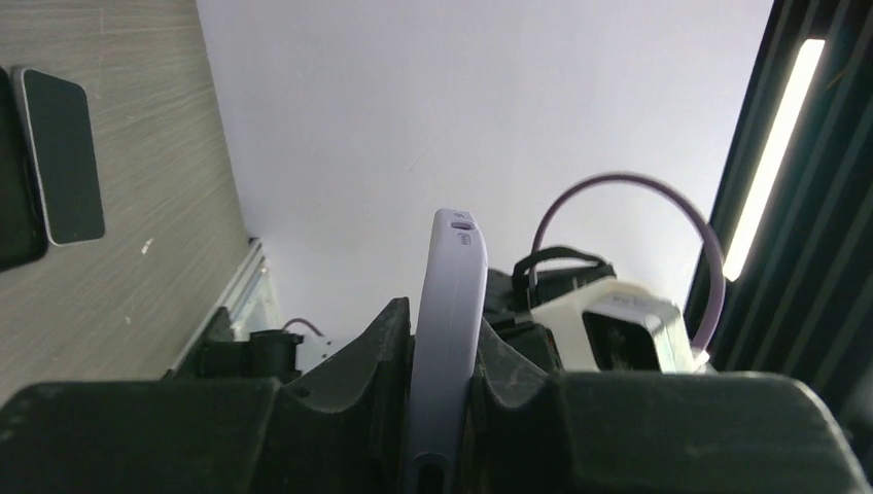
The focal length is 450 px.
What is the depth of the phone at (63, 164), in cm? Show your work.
Real size ≈ 14.5 cm
Edges: (48, 74), (76, 242)
Apparent size = √((76 − 48)² + (242 − 74)²) = 170 px
Distance from the camera = focal length × real size / apparent size = 450 × 14.5 / 170 = 38.4 cm
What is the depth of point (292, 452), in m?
0.038
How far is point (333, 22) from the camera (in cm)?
70.9
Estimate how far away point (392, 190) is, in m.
0.851
